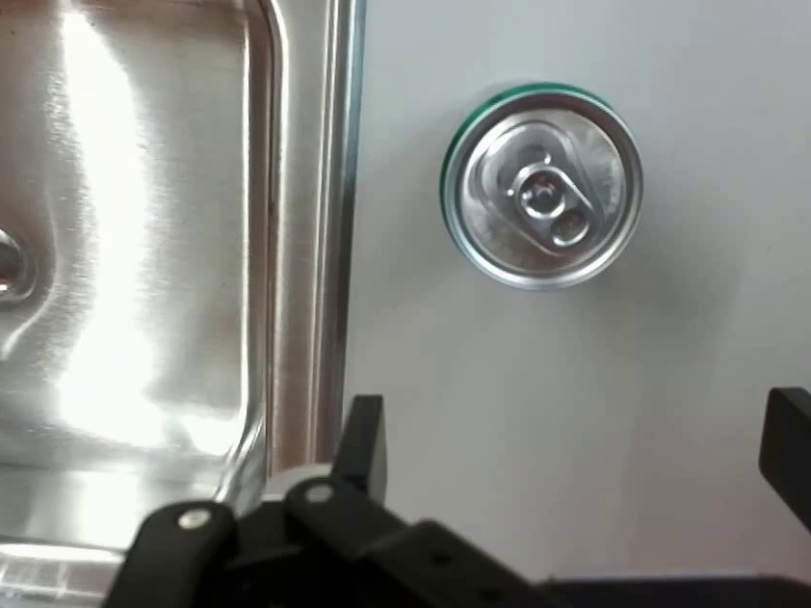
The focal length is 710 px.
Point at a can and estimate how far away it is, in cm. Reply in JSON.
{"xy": [539, 174], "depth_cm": 27.4}
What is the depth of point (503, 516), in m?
0.360
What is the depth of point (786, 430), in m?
0.150
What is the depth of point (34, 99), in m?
0.383
